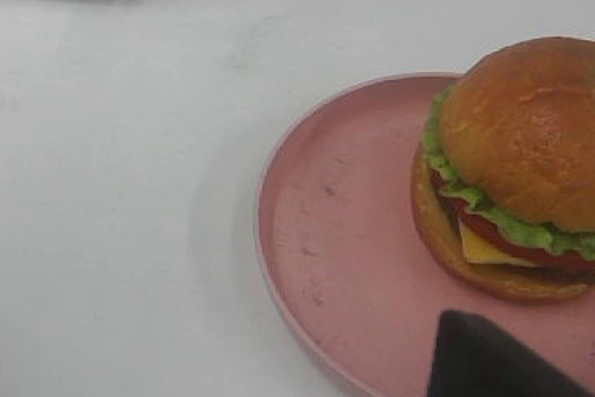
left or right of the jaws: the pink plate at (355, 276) Right, judging by the image.
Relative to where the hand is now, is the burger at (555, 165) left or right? I'm going with right.
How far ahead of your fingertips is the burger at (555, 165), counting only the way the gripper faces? 21.2 centimetres along the approach axis.
